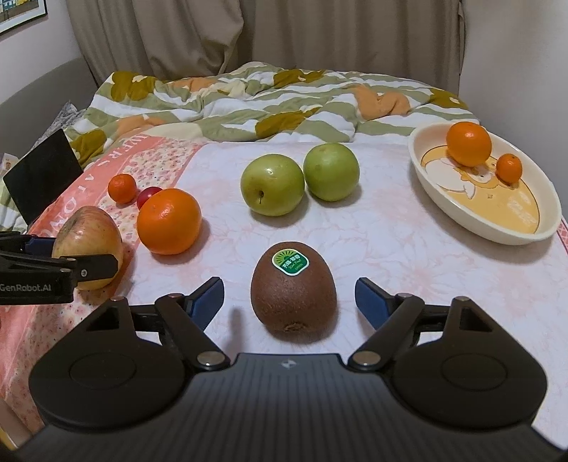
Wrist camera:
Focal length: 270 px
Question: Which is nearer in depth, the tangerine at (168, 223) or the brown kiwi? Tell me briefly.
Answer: Looks like the brown kiwi.

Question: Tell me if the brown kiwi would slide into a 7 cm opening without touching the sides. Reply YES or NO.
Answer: YES

